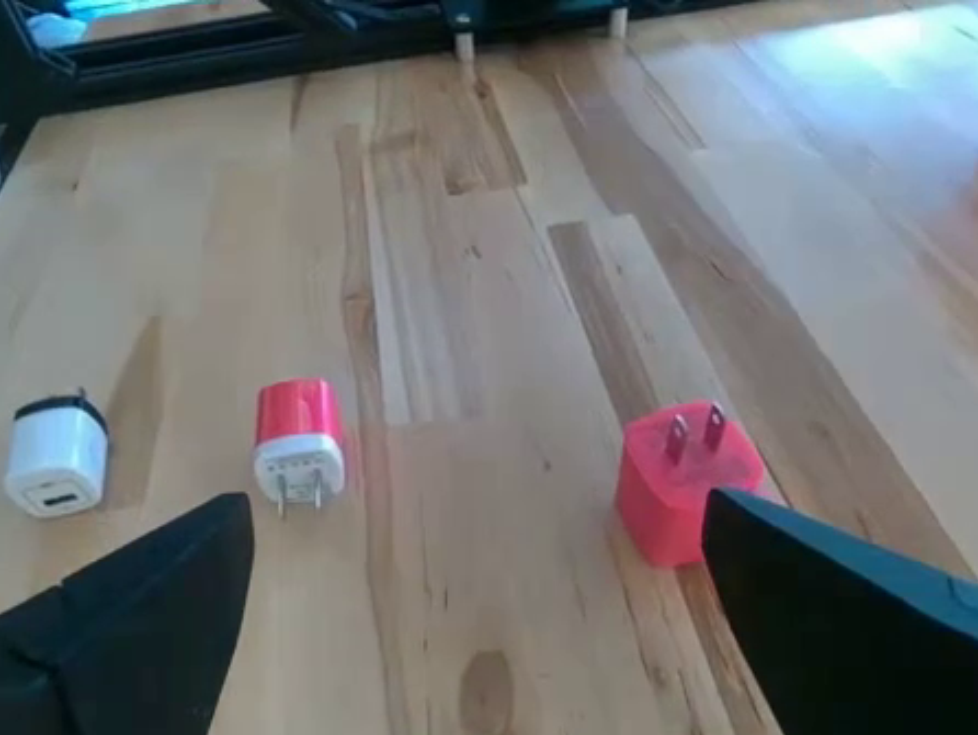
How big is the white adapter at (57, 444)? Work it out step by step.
Actual size ≈ 4.4 cm
Opposite edges: (57, 398), (57, 516)
Apparent size = 516 − 398 = 118 px
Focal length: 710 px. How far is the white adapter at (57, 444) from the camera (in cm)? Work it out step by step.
Distance = focal length × actual size ÷ apparent size = 710 × 4.4 ÷ 118 = 26.5 cm
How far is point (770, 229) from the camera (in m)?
0.334
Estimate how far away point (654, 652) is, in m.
0.211
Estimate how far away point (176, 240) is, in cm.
38.3
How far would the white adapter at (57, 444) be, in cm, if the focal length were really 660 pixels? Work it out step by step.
Distance = focal length × actual size ÷ apparent size = 660 × 4.4 ÷ 118 = 24.6 cm
